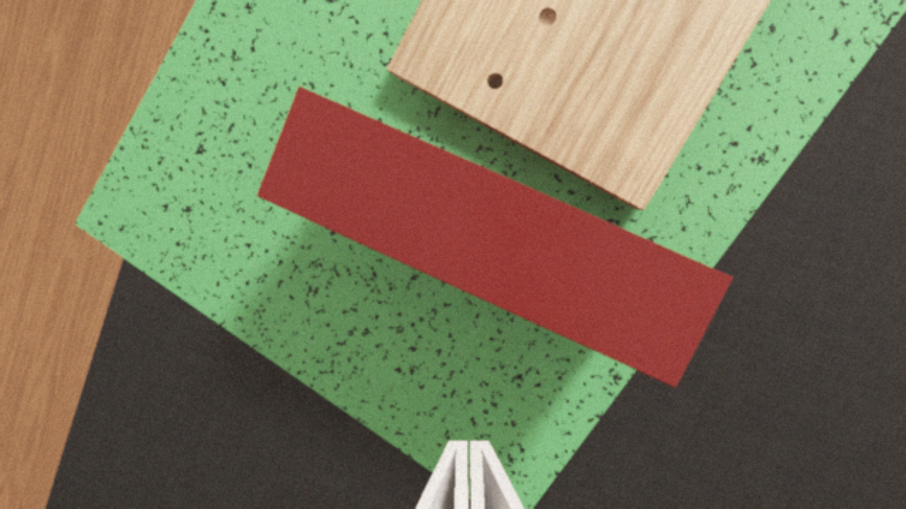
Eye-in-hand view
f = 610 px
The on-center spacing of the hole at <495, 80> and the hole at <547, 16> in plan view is 5.0cm.
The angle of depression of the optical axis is 81°.
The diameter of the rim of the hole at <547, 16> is 1.1cm.
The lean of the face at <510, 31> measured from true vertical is 90°.
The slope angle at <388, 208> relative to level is 0°.
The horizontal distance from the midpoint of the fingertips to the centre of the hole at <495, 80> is 12.8cm.
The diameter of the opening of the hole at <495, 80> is 1.0cm.
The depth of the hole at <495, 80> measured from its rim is 1.8cm.
